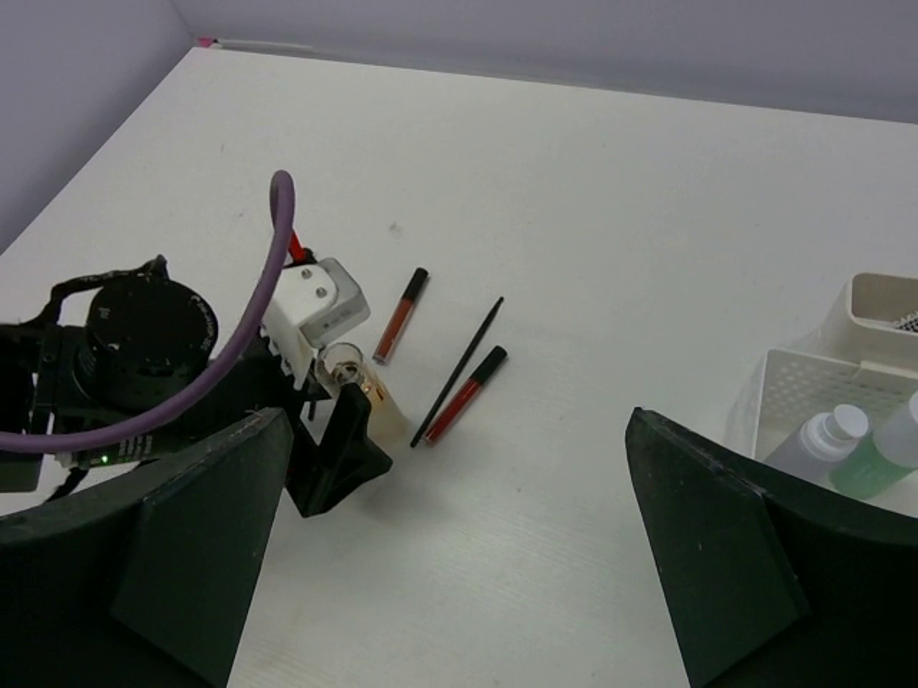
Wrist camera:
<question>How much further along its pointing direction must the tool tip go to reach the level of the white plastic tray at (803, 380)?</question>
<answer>14.1 centimeters</answer>
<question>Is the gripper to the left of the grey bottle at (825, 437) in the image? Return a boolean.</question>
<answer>true</answer>
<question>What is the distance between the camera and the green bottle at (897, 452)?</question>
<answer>32.2 centimeters</answer>
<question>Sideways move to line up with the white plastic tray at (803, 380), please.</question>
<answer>right: 22.8 centimeters</answer>
